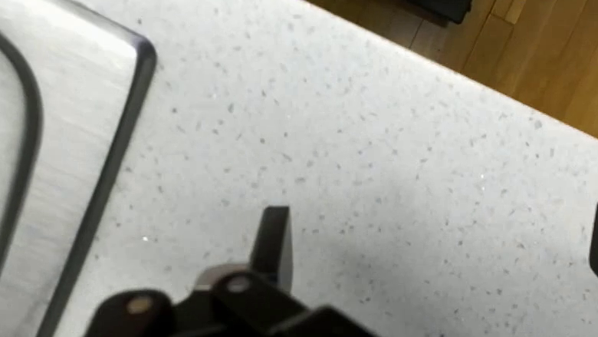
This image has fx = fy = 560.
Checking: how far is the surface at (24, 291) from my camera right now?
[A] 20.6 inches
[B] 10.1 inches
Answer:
B
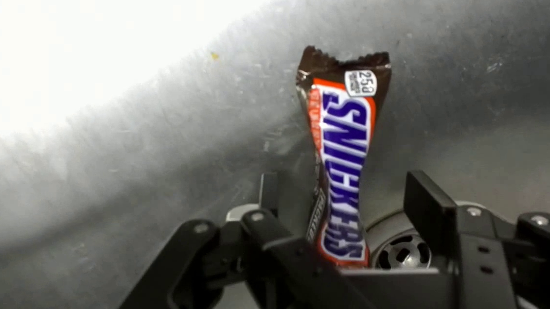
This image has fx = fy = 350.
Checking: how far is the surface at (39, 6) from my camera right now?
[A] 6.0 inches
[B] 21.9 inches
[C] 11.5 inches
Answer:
A
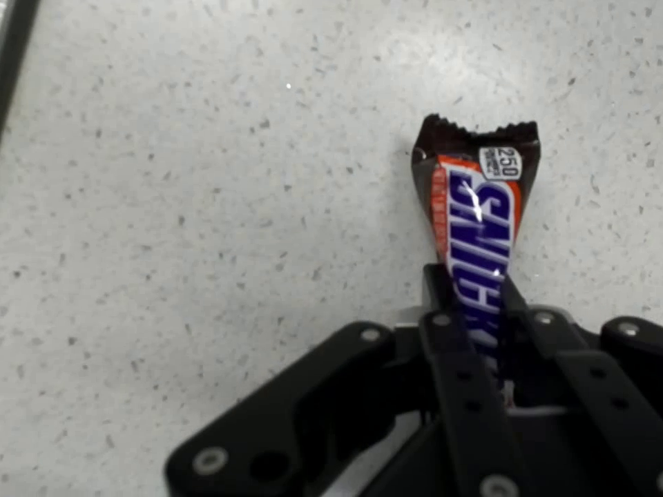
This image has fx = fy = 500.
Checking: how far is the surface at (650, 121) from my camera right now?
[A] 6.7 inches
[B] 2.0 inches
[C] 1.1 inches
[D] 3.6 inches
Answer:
A
